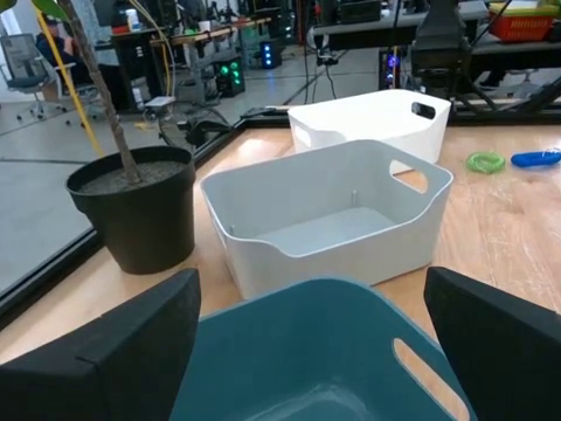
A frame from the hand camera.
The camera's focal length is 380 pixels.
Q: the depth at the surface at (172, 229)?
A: 359 mm.
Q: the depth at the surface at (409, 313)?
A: 294 mm.
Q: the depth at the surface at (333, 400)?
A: 232 mm.
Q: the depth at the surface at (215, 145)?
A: 669 mm.
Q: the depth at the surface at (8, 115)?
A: 4362 mm.
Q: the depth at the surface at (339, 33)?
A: 1119 mm.
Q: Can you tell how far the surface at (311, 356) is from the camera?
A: 231 mm.
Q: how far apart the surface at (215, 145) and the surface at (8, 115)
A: 4914 mm.
